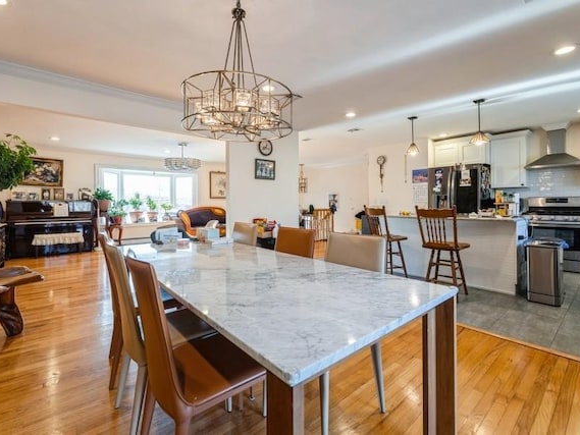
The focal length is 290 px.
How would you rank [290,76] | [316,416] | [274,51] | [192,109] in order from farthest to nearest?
[192,109]
[290,76]
[274,51]
[316,416]

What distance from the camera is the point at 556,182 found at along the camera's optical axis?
4884 mm

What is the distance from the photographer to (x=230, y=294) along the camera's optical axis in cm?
116

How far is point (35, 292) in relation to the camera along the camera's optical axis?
365cm

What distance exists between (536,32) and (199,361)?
2984 millimetres

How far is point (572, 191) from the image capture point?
4713 mm

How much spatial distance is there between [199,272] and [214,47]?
1802mm

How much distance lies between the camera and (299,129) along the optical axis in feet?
16.0

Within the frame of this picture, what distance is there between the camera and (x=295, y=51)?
7.76 feet

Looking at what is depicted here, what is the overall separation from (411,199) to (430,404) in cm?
531

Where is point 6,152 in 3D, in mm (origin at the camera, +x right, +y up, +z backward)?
(-2670, 616, -2841)

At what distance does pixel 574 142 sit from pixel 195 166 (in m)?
6.69

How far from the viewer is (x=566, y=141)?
4692 millimetres

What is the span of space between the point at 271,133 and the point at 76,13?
298 cm

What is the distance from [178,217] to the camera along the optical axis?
23.1ft

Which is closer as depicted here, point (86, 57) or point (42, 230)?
point (86, 57)

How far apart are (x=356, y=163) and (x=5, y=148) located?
24.4 feet

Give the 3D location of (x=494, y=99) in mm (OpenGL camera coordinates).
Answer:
(2478, 1429, -3499)

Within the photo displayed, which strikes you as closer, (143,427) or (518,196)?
(143,427)

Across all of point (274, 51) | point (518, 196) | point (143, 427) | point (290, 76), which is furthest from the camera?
point (518, 196)

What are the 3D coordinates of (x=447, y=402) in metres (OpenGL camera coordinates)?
(0.64, -0.75, -1.17)

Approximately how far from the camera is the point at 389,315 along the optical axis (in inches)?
36.9

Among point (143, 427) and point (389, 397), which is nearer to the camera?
point (143, 427)
